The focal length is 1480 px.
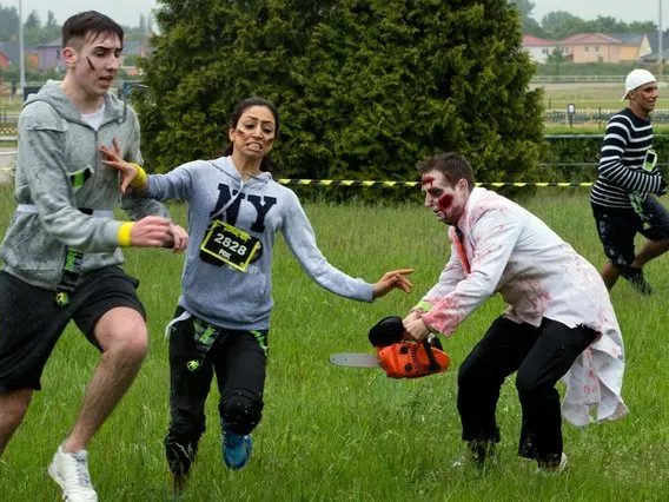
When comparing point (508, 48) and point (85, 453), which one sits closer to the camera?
point (85, 453)

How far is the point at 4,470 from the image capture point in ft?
23.0

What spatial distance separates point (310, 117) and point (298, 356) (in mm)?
11366

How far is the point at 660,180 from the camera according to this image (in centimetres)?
1190

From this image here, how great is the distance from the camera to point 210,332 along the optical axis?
6.54m

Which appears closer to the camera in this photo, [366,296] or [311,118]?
[366,296]

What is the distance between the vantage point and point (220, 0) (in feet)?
69.8

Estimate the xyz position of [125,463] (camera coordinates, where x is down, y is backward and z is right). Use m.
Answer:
(1.01, -7.04, -0.99)

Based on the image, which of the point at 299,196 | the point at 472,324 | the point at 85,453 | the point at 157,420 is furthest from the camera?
the point at 299,196

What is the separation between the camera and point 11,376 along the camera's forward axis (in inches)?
233

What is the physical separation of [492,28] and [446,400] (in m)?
13.0

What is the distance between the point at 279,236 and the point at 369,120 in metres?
5.63

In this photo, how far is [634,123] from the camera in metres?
12.0

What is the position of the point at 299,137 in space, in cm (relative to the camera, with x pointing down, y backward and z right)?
(-161, -2098, -49)

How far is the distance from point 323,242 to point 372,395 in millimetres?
6861

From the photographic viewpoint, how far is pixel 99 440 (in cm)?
755

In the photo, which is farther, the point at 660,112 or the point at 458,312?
the point at 660,112

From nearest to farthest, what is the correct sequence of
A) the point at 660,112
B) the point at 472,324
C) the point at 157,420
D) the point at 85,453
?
the point at 85,453, the point at 157,420, the point at 472,324, the point at 660,112

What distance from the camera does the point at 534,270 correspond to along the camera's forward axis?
21.9 ft

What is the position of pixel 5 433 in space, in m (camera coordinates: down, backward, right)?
(0.74, -6.01, -1.34)

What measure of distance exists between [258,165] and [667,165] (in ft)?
74.6

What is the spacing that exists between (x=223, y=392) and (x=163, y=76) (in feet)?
50.9

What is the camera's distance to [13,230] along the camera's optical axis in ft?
19.6
